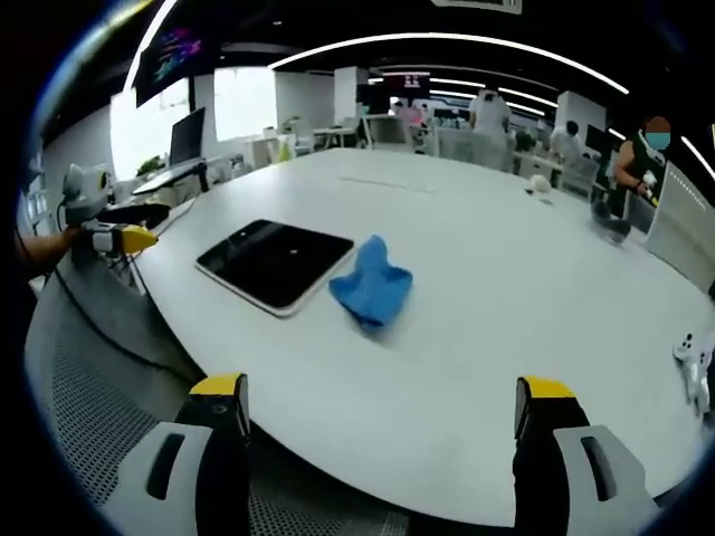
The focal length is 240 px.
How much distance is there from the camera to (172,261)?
12.80 inches

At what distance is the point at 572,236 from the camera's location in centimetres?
41.5

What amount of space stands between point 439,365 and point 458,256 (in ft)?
0.612

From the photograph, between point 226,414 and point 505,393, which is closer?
point 226,414

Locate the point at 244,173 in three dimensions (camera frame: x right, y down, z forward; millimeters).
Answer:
(-2507, -1992, 3901)

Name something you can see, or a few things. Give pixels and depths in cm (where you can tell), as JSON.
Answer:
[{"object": "white table", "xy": [480, 346], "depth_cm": 20.4}, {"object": "blue cleaning cloth", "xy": [372, 283], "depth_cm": 24.9}, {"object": "dark mirror", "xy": [276, 261]}]

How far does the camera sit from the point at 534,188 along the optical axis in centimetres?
70.0

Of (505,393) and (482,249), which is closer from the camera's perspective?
(505,393)

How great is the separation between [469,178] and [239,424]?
87.1cm

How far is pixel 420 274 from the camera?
294 mm

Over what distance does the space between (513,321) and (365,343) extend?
0.165 meters

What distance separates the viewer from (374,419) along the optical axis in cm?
15.4

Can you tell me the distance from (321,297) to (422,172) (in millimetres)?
651

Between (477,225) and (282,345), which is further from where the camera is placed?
(477,225)

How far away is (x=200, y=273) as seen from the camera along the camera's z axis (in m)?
0.298

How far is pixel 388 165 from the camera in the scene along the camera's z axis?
0.820 meters

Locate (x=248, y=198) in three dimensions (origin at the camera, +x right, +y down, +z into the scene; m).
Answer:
(-0.334, -0.208, 0.562)

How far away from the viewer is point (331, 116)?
5.326m
